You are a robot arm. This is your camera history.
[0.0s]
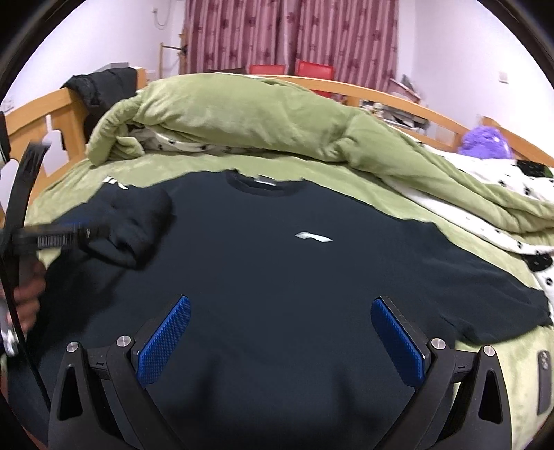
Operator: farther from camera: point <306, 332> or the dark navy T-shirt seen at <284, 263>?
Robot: dark navy T-shirt seen at <284, 263>
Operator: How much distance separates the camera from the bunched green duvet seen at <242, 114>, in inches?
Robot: 19.4
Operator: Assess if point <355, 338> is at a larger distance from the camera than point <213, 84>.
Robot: no
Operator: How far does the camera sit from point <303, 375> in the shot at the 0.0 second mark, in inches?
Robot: 6.4
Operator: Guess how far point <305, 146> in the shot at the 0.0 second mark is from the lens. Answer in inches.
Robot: 21.0
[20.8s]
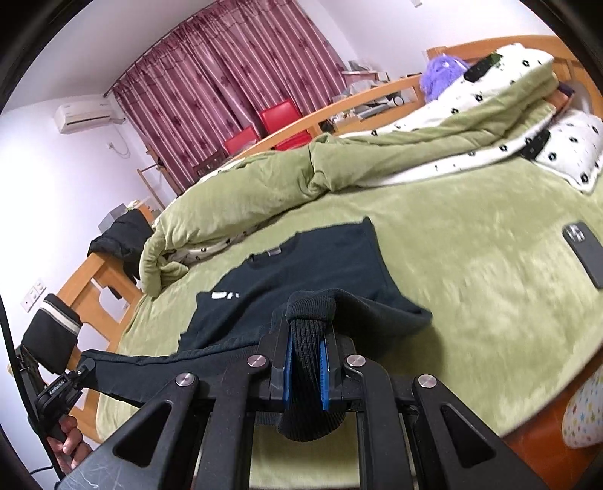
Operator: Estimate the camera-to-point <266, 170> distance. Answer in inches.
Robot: 31.3
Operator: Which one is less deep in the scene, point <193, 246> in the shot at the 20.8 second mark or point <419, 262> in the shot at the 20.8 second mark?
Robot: point <419, 262> in the shot at the 20.8 second mark
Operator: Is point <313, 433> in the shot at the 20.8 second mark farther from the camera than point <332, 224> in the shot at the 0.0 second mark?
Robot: no
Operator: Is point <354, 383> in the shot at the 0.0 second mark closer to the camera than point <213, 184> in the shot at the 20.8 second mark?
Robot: yes
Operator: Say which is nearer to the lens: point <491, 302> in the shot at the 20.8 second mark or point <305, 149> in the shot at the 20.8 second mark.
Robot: point <491, 302> in the shot at the 20.8 second mark
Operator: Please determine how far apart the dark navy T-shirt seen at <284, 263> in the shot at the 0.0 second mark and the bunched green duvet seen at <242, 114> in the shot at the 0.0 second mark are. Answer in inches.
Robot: 17.0
